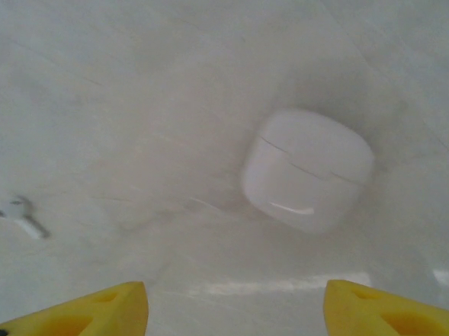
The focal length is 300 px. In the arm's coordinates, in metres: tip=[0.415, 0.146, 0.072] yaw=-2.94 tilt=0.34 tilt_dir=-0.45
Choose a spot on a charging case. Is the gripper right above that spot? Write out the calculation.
Charging case: at (307, 169)
Going straight down, the gripper lands at: (266, 225)
Error right in the picture ≈ 0.019 m
Error up in the picture ≈ 0.034 m
Picture right, in the arm's axes = (cos(yaw), sin(yaw)) = (cos(-2.94), sin(-2.94)) = (-0.980, -0.200)
Picture up, in the arm's axes = (-sin(yaw), cos(yaw)) = (0.200, -0.980)
Move = error right * picture right + error up * picture up = 0.019 * (-0.980, -0.200) + 0.034 * (0.200, -0.980) = (-0.012, -0.037) m
New position = tip + move = (0.415, 0.146) + (-0.012, -0.037) = (0.403, 0.109) m
Distance to move = sqrt((-0.012)^2 + (-0.037)^2) = 0.039 m
Lined up (within 0.02 m)? 0.039 >= 0.02, so no
